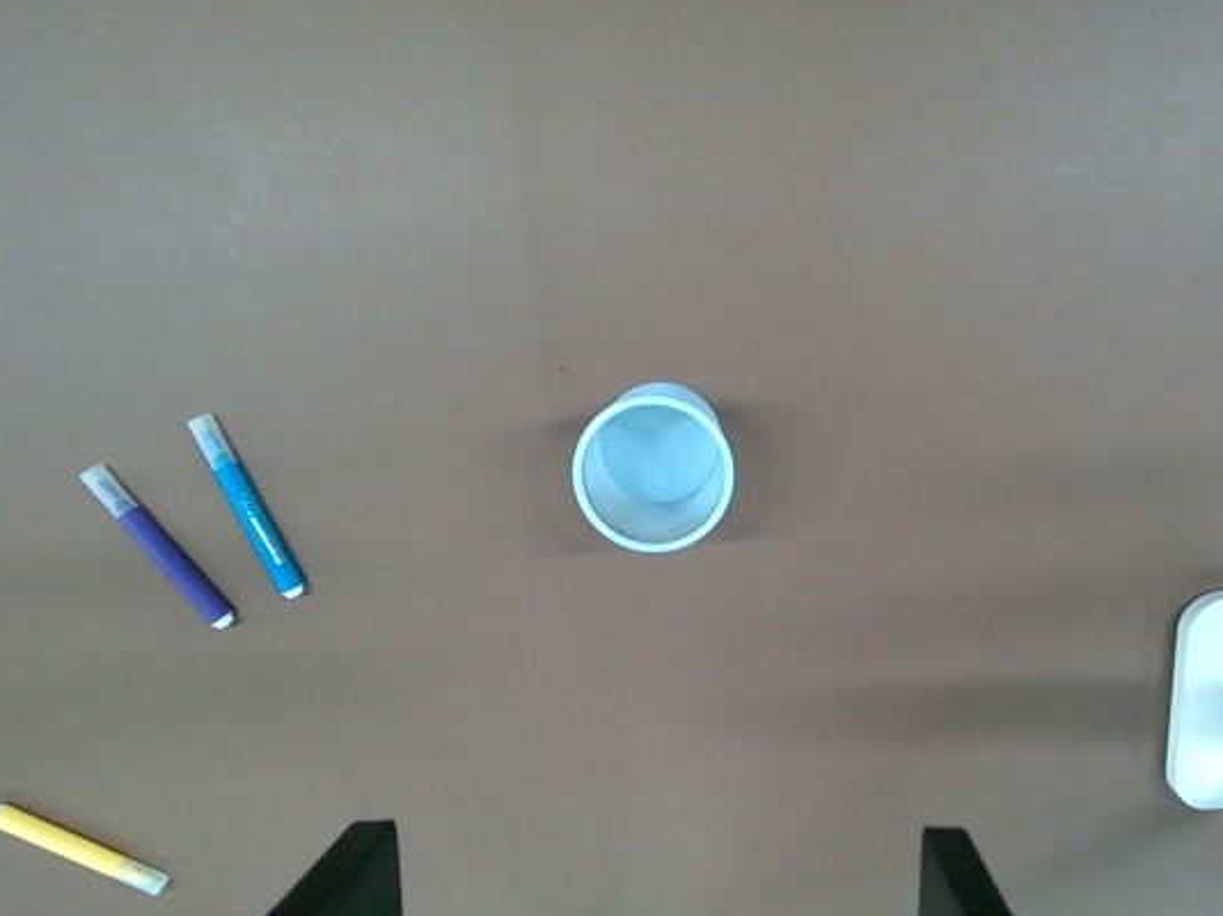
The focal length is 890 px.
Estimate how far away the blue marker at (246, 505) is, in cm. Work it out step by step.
Real size ~ 13.2 cm
Edges: (198, 418), (297, 594)
Size in pixels = sqrt((297 - 198)**2 + (594 - 418)**2) = 202 px
Distance from the camera = focal length * real size / size in pixels = 890 * 13.2 / 202 = 58.2 cm
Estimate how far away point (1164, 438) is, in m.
0.596
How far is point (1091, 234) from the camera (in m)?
0.559
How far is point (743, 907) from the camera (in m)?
0.691
